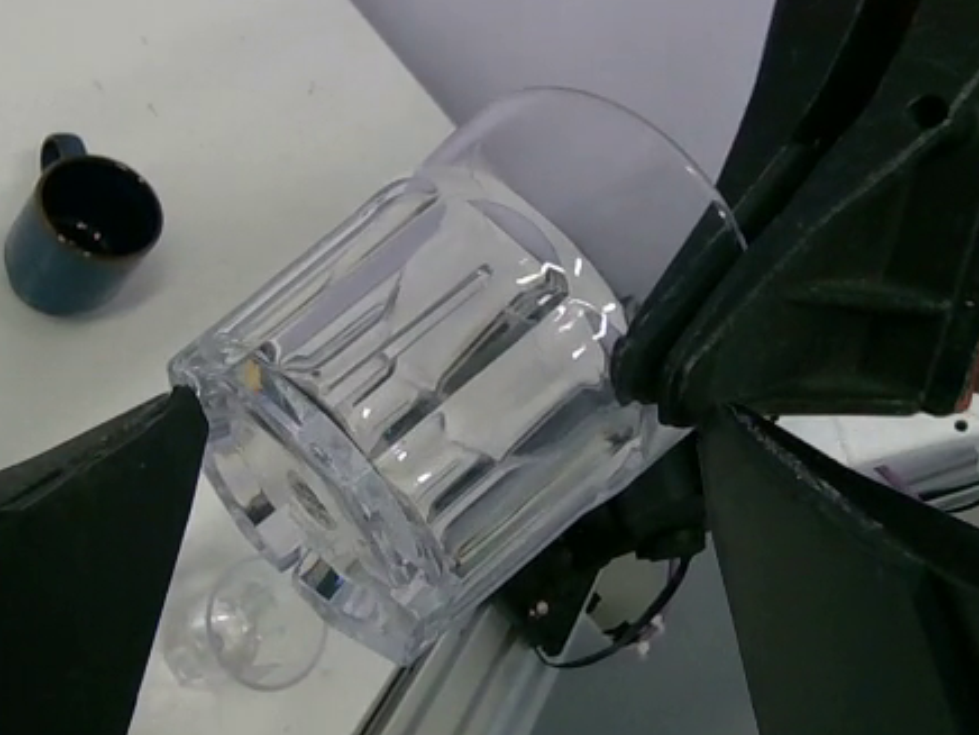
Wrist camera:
The black mug measures 5.8 cm across.
From one end to the other, the black mug is roughly 9.1 cm.
Measured from the camera, the black mug is 49.2 cm away.
